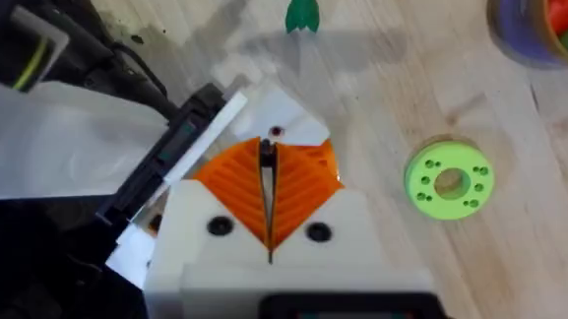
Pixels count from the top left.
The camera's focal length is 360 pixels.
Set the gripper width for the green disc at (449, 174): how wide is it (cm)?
8.6
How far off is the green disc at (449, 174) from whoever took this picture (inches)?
15.9
